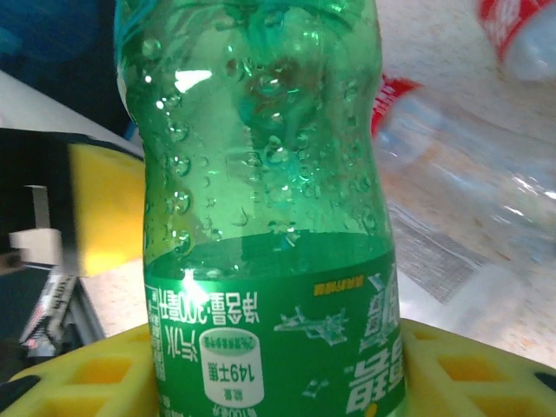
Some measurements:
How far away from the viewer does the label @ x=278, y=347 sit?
Approximately 5.4 cm.
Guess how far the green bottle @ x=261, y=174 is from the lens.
Somewhere near 6.0 cm.
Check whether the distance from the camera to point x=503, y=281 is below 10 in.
Yes
